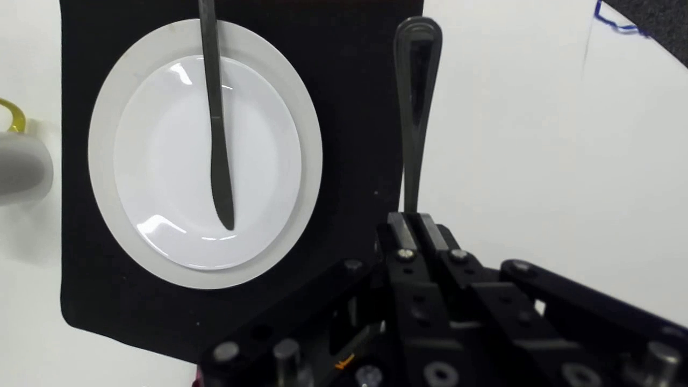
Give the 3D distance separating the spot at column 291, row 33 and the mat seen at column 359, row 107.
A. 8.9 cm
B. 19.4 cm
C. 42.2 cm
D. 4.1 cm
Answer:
A
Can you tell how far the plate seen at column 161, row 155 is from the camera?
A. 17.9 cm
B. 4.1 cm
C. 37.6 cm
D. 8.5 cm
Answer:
C
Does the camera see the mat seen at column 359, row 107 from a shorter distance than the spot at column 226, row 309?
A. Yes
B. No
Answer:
A
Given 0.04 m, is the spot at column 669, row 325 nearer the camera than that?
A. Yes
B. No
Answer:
B
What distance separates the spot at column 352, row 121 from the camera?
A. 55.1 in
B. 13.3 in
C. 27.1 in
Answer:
B
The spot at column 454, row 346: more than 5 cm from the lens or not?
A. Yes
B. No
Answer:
A
